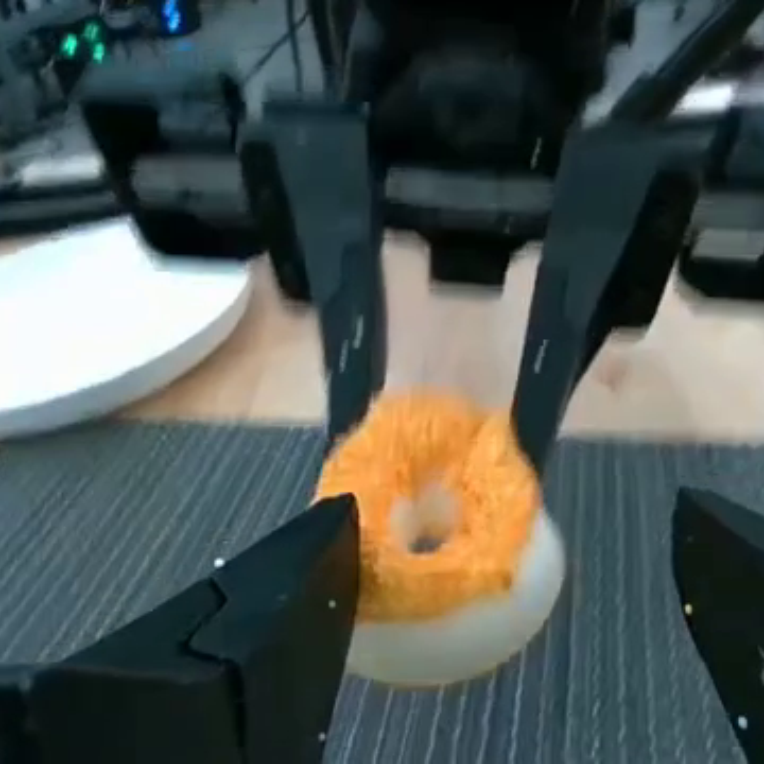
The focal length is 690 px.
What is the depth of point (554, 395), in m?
0.127
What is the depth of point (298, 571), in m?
0.077
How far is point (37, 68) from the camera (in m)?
4.059
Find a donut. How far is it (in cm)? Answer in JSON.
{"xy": [463, 544], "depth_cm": 11.0}
